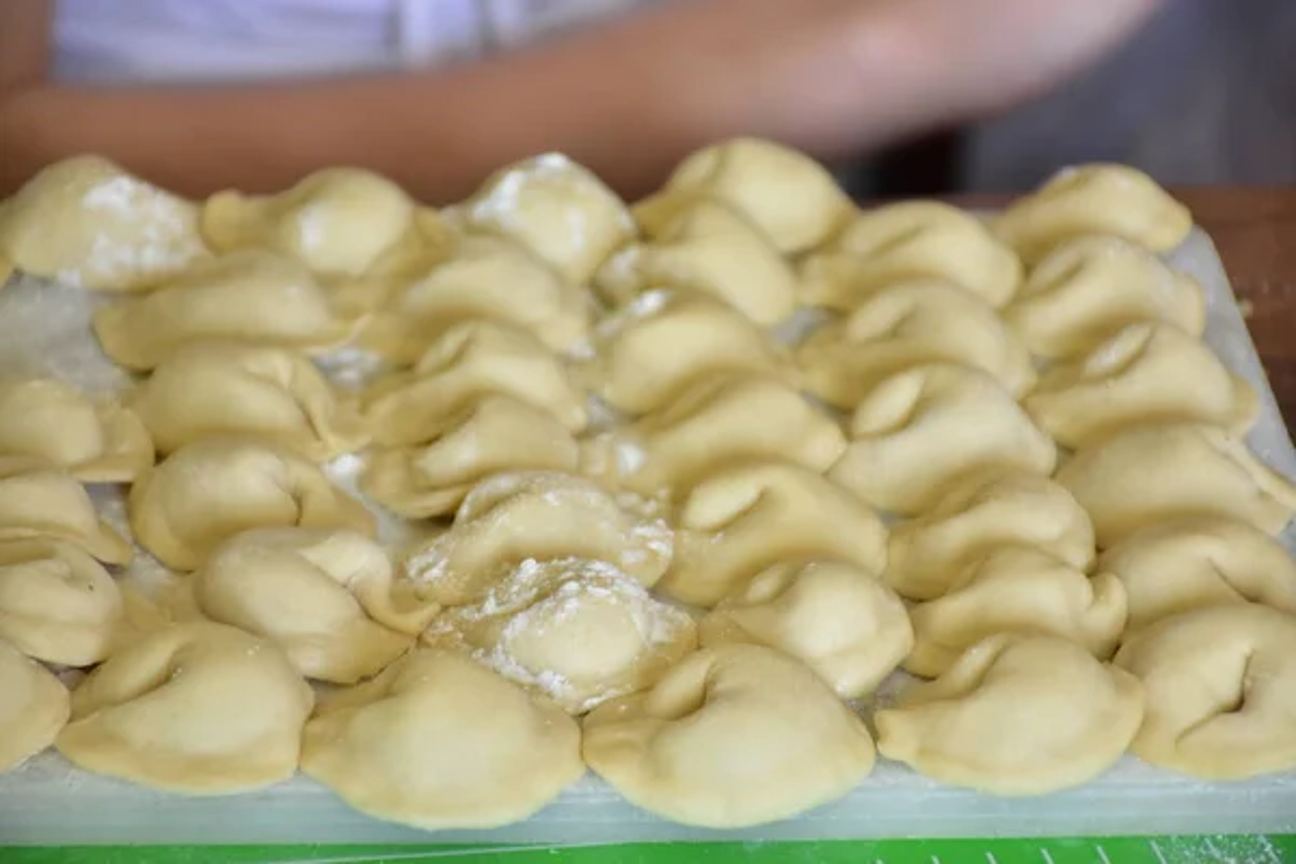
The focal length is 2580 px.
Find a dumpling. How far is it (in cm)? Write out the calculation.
Position in the image: (731, 741)
Edge pixels: (584, 744), (871, 739)
Size in pixels = √((871 - 584)² + (744 - 739)²) = 287 px
True size ≈ 6.3 cm
Distance = focal length × true size / size in pixels = 2580 × 6.3 / 287 = 56.6 cm
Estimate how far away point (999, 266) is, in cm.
74.5
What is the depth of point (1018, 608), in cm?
60.3
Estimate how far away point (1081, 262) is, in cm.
73.2
